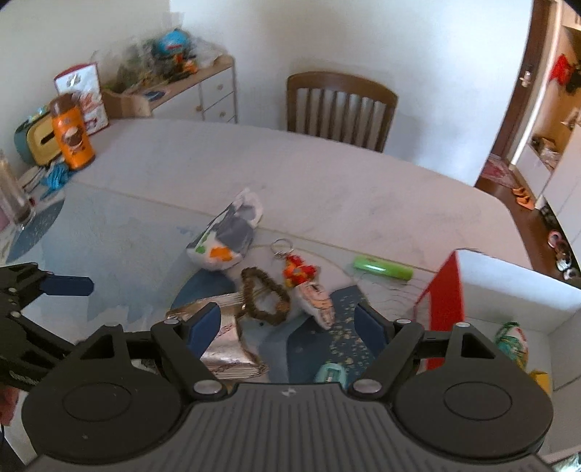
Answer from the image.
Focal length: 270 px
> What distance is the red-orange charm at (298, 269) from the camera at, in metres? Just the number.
0.326
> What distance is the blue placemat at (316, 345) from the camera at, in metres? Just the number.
0.274
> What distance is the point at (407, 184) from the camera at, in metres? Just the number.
0.505
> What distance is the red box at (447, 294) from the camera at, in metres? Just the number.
0.223
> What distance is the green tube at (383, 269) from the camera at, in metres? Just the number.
0.339
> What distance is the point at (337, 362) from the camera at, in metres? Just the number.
0.260
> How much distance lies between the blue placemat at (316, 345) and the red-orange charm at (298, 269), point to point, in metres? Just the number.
0.096
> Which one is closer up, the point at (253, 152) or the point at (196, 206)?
point at (196, 206)
